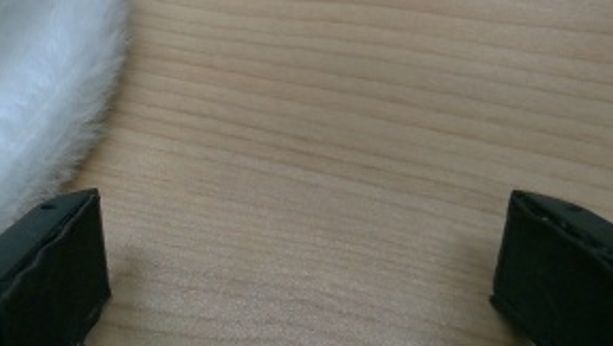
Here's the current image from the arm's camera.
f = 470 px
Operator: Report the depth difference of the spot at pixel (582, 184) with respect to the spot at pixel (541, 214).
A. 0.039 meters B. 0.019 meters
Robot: A
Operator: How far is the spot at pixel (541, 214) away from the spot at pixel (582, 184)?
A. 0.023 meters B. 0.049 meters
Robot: B
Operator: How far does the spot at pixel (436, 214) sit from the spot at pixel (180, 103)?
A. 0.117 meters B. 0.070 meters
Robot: B
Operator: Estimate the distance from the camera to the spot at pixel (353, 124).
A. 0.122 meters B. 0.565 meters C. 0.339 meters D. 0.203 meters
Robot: A
